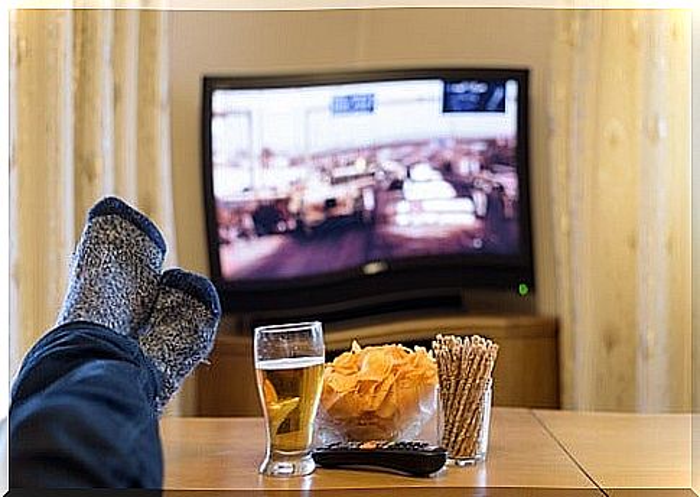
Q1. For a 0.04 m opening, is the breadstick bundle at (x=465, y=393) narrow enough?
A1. no

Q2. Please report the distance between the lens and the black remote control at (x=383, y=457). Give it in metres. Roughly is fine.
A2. 2.1 m

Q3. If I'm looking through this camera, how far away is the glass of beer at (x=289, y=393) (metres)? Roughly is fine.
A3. 2.1 m

